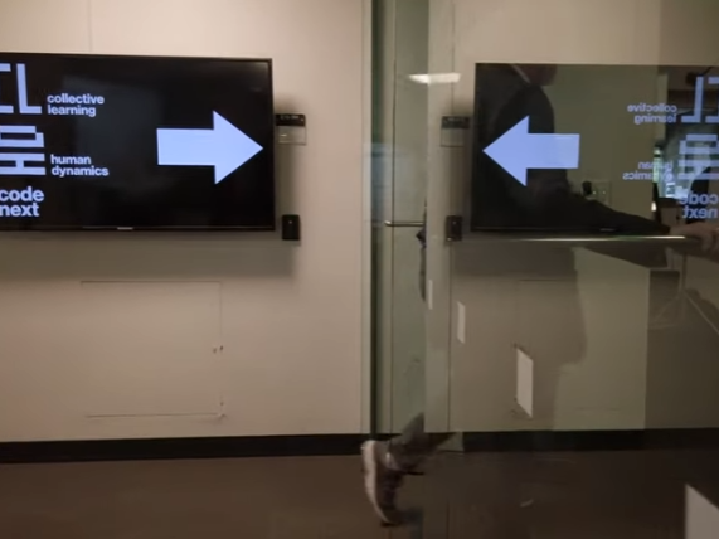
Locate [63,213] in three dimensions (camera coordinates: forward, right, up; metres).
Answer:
(3.15, -1.25, 0.24)

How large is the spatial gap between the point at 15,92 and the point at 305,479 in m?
2.01

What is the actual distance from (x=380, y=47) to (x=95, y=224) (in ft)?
4.72

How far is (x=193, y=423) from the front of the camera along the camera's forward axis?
3400mm

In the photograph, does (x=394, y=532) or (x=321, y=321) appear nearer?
(x=394, y=532)

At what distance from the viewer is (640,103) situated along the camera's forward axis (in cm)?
305

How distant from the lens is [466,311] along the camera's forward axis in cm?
326

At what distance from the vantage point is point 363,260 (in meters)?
3.36

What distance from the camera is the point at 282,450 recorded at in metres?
3.44

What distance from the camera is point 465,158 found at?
10.3 ft

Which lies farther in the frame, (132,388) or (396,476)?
(132,388)

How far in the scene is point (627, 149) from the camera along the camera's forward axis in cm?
307

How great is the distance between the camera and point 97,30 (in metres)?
3.18

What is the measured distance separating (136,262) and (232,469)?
101 centimetres

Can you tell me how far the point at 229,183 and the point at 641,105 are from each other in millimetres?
1777

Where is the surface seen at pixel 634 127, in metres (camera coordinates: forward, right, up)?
(3.06, 1.16, 0.60)

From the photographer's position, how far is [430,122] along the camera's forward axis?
2964 mm

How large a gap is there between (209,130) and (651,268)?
202 centimetres

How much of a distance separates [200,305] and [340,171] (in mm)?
871

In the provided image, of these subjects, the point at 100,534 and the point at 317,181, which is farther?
the point at 317,181

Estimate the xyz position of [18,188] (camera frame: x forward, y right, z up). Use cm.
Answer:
(312, -142, 34)
